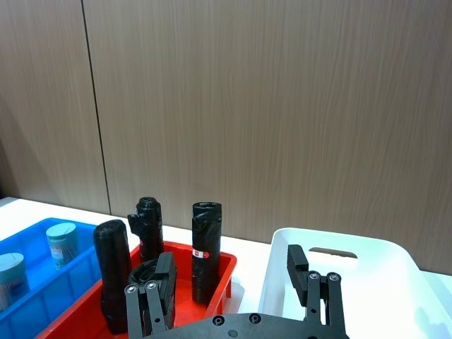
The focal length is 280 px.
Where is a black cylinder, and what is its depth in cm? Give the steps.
Pixel: (206, 222)
Edge pixels: (193, 253), (219, 253)
Apparent size = 219 - 193 = 26 px
Physical size ≈ 4.1 cm
Distance from the camera = focal length × physical size / apparent size = 280 × 4.1 / 26 = 44.2 cm
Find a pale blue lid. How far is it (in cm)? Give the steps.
Pixel: (11, 261)
Edge pixels: (12, 253), (12, 279)
Apparent size = 279 - 253 = 26 px
Physical size ≈ 4.1 cm
Distance from the camera = focal length × physical size / apparent size = 280 × 4.1 / 26 = 44.2 cm
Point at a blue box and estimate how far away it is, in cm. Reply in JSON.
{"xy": [55, 289], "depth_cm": 40.9}
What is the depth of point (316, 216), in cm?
57.6
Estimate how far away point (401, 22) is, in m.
0.421
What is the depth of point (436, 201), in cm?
49.1
